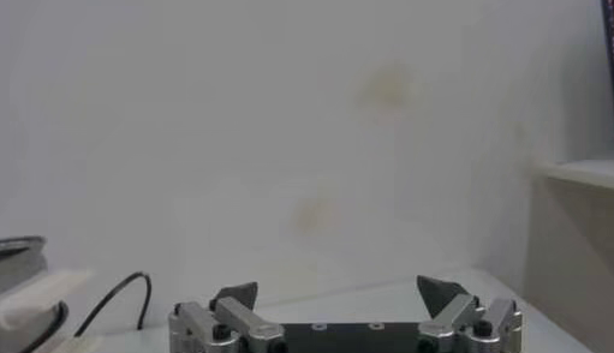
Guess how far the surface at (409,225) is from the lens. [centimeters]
64.8 centimeters
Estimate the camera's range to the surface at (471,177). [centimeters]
64.3 centimeters
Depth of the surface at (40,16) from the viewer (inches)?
23.9 inches
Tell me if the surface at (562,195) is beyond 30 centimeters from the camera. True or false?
True
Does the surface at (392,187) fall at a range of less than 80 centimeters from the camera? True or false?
True
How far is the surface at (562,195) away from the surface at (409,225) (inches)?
10.5 inches
